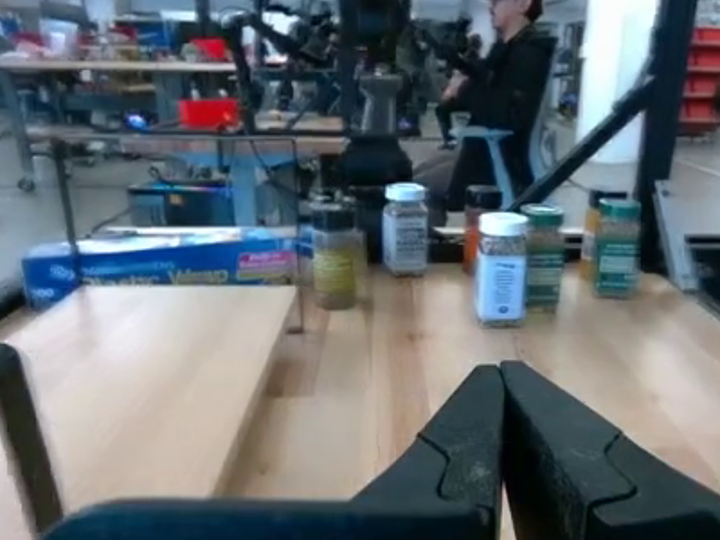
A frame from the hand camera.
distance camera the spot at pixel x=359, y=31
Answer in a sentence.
The camera sees the spot at pixel x=359, y=31 at a depth of 27.0in.

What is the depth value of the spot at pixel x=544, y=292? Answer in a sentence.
Looking through the camera, the spot at pixel x=544, y=292 is about 23.4in away.

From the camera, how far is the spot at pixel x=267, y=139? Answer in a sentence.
Seen from the camera, the spot at pixel x=267, y=139 lies at a depth of 87.0in.

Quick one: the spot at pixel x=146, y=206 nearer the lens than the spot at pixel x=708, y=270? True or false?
False

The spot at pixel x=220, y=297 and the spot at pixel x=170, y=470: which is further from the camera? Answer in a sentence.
Of the spot at pixel x=220, y=297 and the spot at pixel x=170, y=470, the more distant from the viewpoint is the spot at pixel x=220, y=297.

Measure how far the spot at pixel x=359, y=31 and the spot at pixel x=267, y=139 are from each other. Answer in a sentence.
distance from the spot at pixel x=359, y=31 to the spot at pixel x=267, y=139 is roughly 61.9in

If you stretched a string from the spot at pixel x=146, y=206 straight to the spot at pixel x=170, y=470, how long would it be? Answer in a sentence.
The distance from the spot at pixel x=146, y=206 to the spot at pixel x=170, y=470 is 93.5in.

